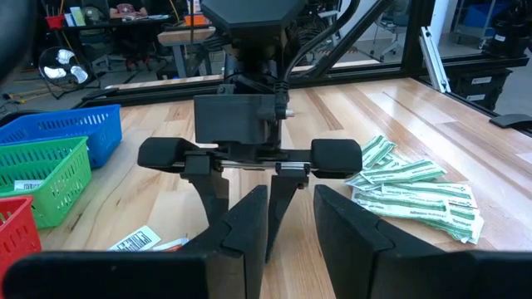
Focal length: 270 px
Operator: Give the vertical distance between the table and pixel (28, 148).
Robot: Approx. 48 mm.
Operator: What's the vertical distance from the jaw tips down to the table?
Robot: Approx. 123 mm.
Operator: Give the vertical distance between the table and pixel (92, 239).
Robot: Approx. 0 mm.
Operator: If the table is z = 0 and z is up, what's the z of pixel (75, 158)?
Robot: Approx. 46 mm.
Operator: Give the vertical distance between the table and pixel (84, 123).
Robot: Approx. 32 mm.
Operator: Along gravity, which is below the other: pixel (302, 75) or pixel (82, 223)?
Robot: Pixel (82, 223).
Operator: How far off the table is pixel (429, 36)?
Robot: Approx. 89 mm.
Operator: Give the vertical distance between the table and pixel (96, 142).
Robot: Approx. 38 mm.
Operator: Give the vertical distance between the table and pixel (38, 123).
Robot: Approx. 40 mm.
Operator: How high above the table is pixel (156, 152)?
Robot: Approx. 81 mm.
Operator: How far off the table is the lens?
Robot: Approx. 198 mm.
